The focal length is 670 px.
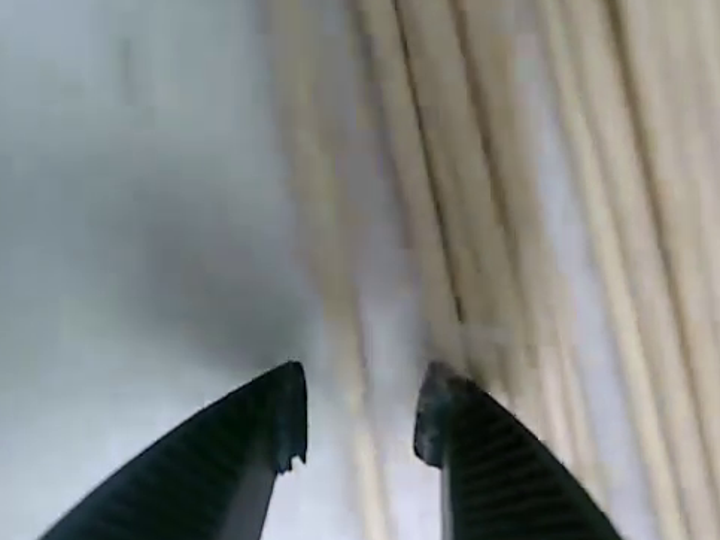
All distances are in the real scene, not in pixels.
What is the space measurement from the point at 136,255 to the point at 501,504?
0.073 m

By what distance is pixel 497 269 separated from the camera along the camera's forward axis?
121 millimetres

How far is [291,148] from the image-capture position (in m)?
0.117

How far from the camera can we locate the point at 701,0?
11.5 cm

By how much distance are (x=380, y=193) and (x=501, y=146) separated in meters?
0.022

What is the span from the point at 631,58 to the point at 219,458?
9.2 centimetres

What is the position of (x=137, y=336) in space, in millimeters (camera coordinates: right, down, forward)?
(-41, 12, 122)

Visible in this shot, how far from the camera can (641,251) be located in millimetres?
122

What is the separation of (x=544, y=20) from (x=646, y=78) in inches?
0.77

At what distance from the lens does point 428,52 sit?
0.362 feet

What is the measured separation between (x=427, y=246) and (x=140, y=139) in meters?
0.053

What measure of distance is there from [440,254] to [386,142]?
0.075 feet

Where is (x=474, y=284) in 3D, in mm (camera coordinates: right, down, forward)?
(21, 3, 123)

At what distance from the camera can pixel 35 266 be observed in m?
0.116

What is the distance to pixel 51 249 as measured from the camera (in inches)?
4.55

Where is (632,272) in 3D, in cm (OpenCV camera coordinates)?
(4.9, 0.0, 12.3)

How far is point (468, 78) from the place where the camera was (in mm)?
112

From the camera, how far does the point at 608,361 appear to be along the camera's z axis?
128 millimetres
